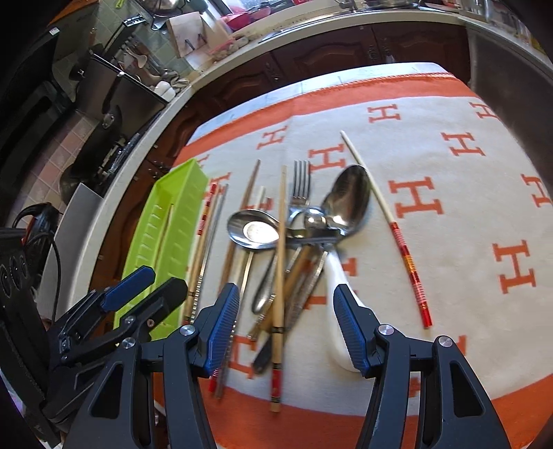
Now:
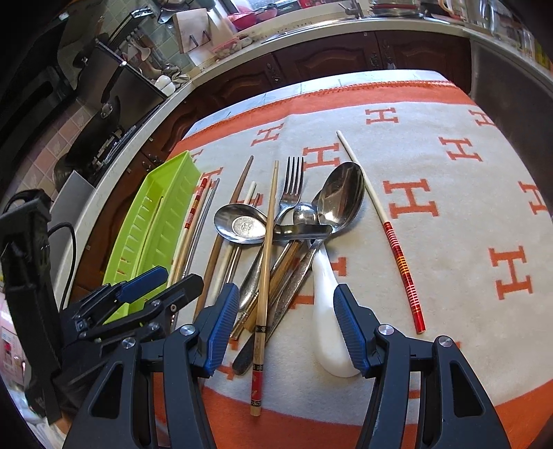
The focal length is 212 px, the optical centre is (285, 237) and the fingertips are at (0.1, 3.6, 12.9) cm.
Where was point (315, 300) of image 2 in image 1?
[327, 301]
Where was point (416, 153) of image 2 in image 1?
[419, 151]
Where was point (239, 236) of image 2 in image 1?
[252, 242]
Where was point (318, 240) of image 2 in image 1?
[328, 244]
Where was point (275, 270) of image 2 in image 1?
[289, 273]
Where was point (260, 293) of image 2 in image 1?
[276, 295]
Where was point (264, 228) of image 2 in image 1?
[277, 233]
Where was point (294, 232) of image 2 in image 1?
[305, 237]
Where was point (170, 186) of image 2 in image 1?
[179, 194]
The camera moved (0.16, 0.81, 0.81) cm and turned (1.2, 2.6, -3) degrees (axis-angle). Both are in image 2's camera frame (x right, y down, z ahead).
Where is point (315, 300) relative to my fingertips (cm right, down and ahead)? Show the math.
In image 1: (327, 301)
Lens distortion: small
With the camera's turn undone = (327, 301) rotated by (-1.2, -2.6, 3) degrees = (314, 307)
Parallax in y = 307 - 300 = 7 px, too small to triangulate
Depth by eye: about 14.7 cm
Right of the camera: about 2.1 cm
Down from the camera: about 4.6 cm
Offset = (right, down, depth) - fingertips = (2.1, 4.6, 14.7) - (0.1, 3.6, 12.9) = (2.0, 1.0, 1.8) cm
Between the fingers? maybe
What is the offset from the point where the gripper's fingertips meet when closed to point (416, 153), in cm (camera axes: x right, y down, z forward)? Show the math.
In image 1: (419, 151)
Lens distortion: large, but it mostly cancels out here
With the camera's turn undone = (419, 151) rotated by (-1.2, -2.6, 3) degrees = (409, 165)
Parallax in y = 165 - 153 = 12 px
Pixels from centre = 165 - 237 = -72 px
Depth = (focal length * move down - pixels from centre * move ahead) / parallax = (212 * 0.81 - (-72) * 0.81) / 12 = (171.72 - (-58.32)) / 12 = 230.04 / 12 = 19.2 cm
Right of the camera: about 14.6 cm
Down from the camera: about -9.4 cm
Offset = (right, down, depth) - fingertips = (14.6, -9.4, 19.2) - (0.1, 3.6, 12.9) = (14.5, -13.0, 6.3) cm
Between the fingers? no
